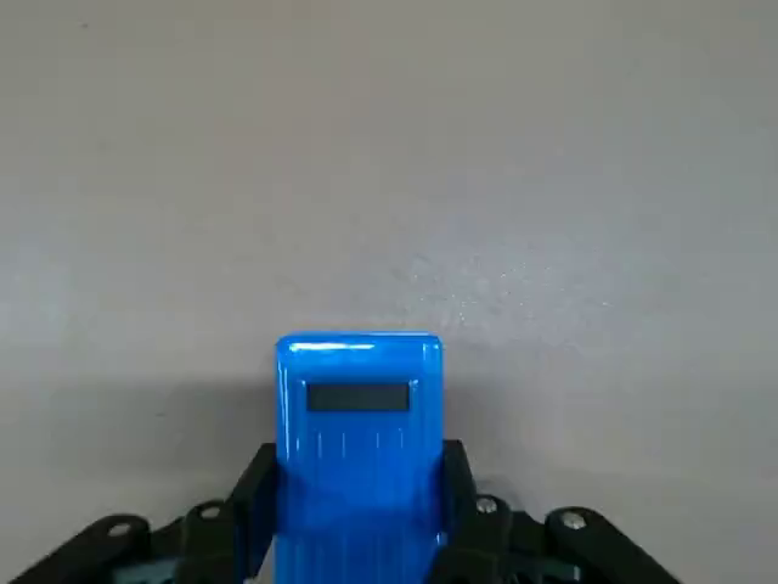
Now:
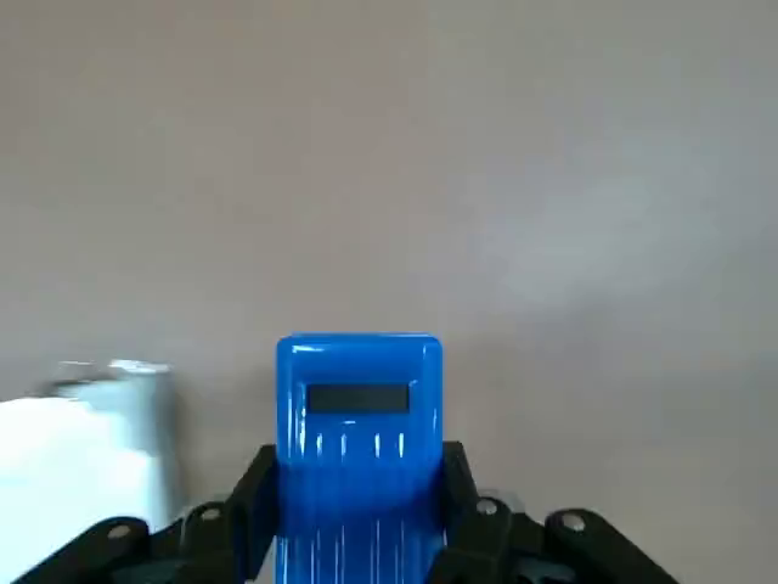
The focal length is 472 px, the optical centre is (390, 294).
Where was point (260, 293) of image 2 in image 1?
out of view
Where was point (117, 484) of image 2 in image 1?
out of view
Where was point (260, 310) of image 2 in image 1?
out of view
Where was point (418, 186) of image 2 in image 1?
[31, 17]
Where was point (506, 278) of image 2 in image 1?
[99, 158]
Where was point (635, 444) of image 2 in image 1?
[185, 420]
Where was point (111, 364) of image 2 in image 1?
out of view
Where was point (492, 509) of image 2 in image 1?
on the gripper
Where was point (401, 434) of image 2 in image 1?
moved
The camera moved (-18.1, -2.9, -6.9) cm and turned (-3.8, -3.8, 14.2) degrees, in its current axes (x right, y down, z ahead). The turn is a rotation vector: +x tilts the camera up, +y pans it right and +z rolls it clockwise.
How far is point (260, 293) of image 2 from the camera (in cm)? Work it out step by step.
Match in image 1: out of view, so can't triangulate
Estimated depth: about 28.2 cm
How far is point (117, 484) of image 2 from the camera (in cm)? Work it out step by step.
Match in image 1: out of view, so can't triangulate
Estimated depth: about 27.8 cm
